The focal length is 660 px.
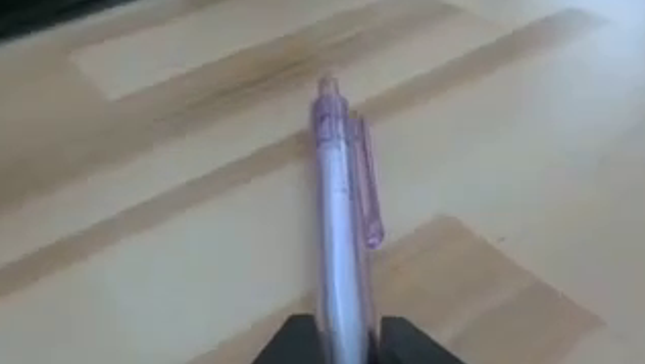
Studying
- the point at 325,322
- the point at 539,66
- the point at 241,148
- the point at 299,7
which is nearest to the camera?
the point at 325,322

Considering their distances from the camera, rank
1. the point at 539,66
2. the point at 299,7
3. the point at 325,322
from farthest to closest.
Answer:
1. the point at 299,7
2. the point at 539,66
3. the point at 325,322

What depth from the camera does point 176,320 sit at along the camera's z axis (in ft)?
0.339

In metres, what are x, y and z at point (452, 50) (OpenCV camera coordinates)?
(0.031, -0.031, 0.164)

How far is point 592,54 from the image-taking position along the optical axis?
162 mm

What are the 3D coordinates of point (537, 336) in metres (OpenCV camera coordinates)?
(0.032, 0.023, 0.100)

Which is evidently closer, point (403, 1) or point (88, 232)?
point (88, 232)

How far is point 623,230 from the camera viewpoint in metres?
0.117

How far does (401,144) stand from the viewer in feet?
0.447

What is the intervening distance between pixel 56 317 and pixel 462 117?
0.294ft

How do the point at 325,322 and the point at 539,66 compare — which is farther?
the point at 539,66

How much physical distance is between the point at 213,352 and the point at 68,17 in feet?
0.394

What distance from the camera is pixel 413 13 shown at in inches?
7.03

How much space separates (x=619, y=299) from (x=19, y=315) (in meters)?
0.096

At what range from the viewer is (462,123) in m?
0.141

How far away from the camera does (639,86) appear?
15.1 centimetres

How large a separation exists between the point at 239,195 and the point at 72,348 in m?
0.042

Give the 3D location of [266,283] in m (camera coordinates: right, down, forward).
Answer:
(-0.009, 0.017, 0.109)

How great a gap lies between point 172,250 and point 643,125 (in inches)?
3.88

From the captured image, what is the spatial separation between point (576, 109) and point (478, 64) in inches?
1.00

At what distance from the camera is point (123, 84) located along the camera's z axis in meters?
0.155

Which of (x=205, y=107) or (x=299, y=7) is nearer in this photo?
(x=205, y=107)

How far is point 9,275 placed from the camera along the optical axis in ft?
0.363
